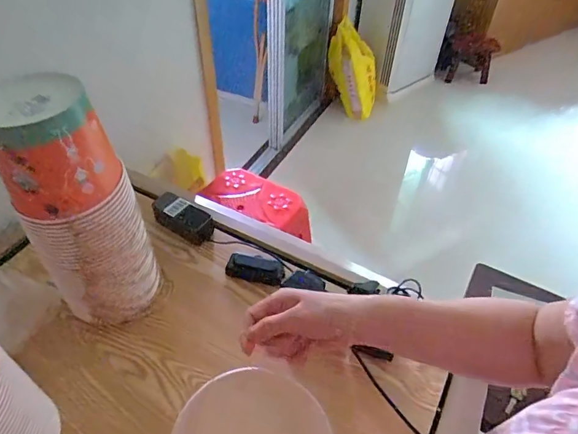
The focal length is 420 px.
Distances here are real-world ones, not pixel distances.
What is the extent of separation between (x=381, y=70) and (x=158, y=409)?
239.5cm

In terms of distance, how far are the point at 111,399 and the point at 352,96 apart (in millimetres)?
2230

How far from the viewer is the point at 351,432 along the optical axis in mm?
602

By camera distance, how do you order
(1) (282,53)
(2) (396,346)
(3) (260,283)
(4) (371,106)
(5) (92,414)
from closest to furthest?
(2) (396,346) < (5) (92,414) < (3) (260,283) < (1) (282,53) < (4) (371,106)

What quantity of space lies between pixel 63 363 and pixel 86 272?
0.564 feet

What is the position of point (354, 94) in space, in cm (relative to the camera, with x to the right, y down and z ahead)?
(37.4, -71.4, 249.9)

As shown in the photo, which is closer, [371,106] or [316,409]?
[316,409]

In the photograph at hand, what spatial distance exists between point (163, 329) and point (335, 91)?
2029 millimetres

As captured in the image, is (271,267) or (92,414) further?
(271,267)

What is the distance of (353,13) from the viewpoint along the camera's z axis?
6.733 feet

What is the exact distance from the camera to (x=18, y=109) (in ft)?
1.570

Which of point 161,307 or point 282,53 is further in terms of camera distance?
point 282,53

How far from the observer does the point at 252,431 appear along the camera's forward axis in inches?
22.64

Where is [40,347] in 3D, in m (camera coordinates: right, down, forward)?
(-0.404, 0.212, 0.652)

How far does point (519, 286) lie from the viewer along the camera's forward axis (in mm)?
1226

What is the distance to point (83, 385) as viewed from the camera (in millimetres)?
619

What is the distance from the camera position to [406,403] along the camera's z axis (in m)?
0.638

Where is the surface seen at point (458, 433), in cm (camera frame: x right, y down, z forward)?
(24.0, 30.8, 62.4)

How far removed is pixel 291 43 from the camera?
6.875 feet

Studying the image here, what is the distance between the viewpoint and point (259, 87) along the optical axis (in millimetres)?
2454

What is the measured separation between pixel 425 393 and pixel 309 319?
337mm

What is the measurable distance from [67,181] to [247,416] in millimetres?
395

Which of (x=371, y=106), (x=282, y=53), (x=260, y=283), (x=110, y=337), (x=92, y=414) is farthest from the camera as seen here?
(x=371, y=106)
